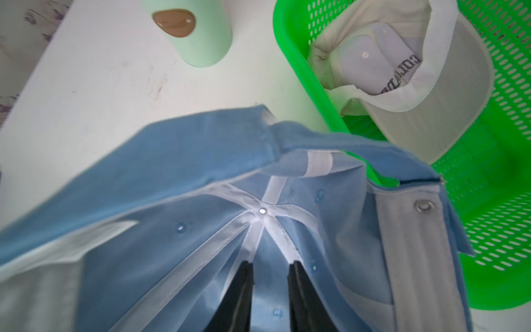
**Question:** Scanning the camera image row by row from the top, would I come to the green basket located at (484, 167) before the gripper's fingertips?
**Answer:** yes

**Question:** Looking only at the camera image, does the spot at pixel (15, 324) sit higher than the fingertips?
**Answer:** no

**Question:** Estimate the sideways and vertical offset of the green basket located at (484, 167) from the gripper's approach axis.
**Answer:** 0.293 m right, 0.028 m down

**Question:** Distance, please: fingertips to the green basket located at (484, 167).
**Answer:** around 0.337 m

